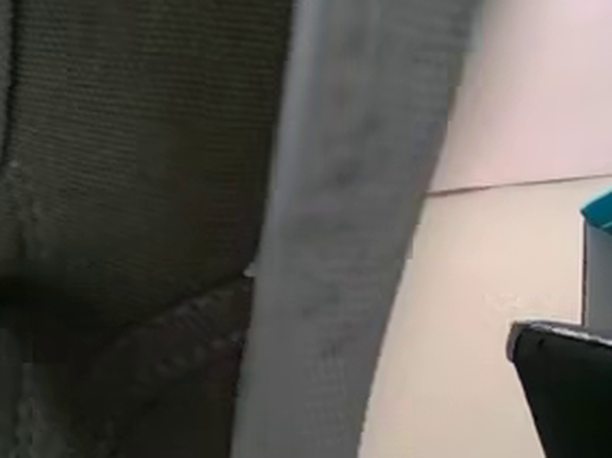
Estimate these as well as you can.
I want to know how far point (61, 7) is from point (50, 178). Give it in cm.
2

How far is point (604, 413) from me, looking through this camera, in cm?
9

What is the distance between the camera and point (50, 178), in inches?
3

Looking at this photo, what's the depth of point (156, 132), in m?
0.08

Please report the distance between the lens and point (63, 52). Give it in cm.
8

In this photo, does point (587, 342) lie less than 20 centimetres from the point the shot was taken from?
Yep

